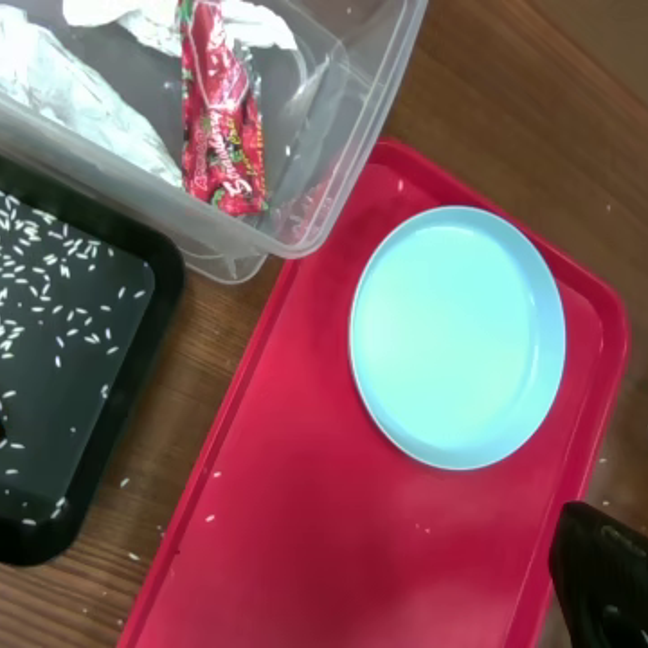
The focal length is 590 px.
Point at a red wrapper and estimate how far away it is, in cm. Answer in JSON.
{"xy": [222, 161], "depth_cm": 35.7}
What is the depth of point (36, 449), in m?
0.329
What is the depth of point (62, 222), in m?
0.336
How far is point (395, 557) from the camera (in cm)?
40.9
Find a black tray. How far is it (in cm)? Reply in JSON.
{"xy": [69, 420], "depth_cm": 33.5}
